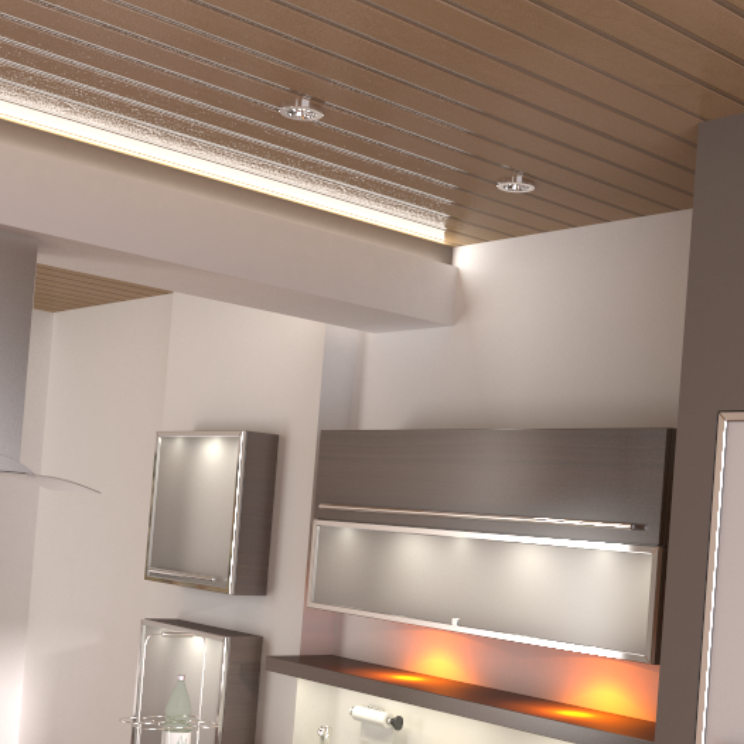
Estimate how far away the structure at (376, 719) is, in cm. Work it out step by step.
Opposite edges: (350, 709), (403, 724)
Physical size ≈ 18.9 cm
Apparent size = √((403 − 350)² + (724 − 709)²) = 55 px
Focal length ≈ 1250 px
Depth = focal length × physical size ÷ apparent size = 1250 × 18.9 ÷ 55 = 429.5 cm
